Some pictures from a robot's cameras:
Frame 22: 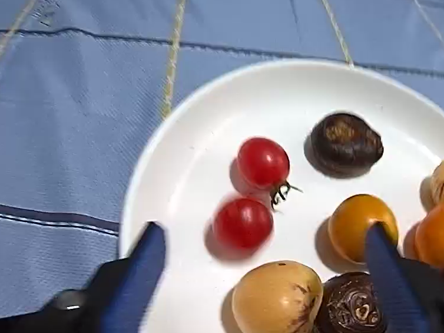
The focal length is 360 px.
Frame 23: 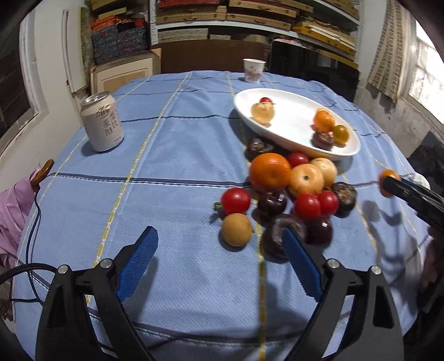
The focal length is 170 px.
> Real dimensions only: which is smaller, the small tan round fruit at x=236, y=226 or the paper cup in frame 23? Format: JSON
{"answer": "small tan round fruit"}
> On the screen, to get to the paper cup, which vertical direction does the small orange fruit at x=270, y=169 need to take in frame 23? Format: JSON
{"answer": "up"}
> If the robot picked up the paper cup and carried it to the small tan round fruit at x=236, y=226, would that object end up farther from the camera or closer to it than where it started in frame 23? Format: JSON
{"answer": "closer"}
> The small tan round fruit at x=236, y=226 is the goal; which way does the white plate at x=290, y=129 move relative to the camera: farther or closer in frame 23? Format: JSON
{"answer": "closer"}
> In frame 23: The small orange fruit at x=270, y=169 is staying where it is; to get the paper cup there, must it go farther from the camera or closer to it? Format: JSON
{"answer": "closer"}
